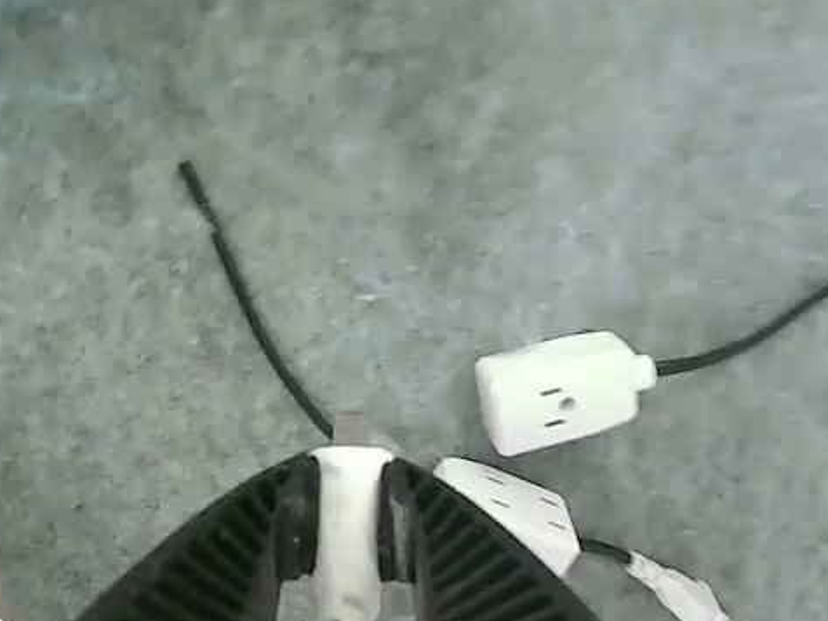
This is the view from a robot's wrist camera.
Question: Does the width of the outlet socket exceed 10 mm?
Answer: yes

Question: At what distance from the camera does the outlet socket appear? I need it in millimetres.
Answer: The distance between the lens and the outlet socket is 259 mm.

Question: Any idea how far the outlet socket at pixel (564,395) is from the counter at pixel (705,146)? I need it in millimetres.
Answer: The distance separating the outlet socket and the counter is roughly 94 mm.

